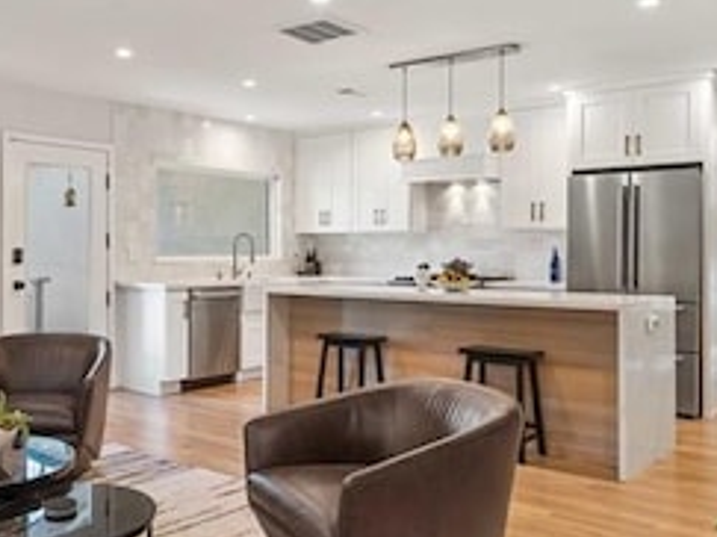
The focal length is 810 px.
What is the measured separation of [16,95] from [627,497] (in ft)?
16.3

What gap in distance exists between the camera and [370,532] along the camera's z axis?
2.38 meters

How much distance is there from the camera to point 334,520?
8.07 feet

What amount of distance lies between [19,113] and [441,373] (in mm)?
3714

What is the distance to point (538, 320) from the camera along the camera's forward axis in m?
4.87

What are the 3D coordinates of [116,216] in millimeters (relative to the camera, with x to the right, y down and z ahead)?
(-2105, -448, 6761)

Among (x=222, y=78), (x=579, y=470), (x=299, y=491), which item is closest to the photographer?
(x=299, y=491)

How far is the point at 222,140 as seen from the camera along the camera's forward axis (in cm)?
780

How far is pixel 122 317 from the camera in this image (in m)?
6.89

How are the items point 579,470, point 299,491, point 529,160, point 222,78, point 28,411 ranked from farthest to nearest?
point 529,160
point 222,78
point 579,470
point 28,411
point 299,491

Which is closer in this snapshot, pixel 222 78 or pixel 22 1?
pixel 22 1

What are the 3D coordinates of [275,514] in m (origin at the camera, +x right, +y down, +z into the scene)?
(-0.28, 0.79, 2.63)

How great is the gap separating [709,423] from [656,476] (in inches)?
64.7

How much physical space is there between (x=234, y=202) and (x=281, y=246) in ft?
2.53

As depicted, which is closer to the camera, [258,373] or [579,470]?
[579,470]

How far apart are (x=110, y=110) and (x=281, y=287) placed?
236 centimetres

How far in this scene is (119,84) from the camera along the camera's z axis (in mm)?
6001

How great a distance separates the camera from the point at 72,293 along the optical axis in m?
6.54

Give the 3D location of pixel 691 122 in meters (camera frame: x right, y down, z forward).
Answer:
(2.32, -1.05, 6.04)

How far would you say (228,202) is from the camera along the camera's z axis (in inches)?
319

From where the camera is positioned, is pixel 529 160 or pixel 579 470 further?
pixel 529 160

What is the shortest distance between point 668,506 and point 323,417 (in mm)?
2035

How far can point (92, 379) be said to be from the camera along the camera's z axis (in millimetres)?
3922
